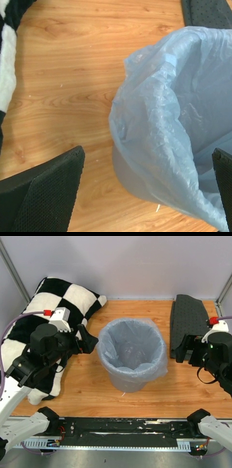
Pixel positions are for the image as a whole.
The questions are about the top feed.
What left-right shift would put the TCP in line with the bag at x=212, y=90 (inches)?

right: 4.4 in

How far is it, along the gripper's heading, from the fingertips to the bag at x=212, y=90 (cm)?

about 20.9 cm

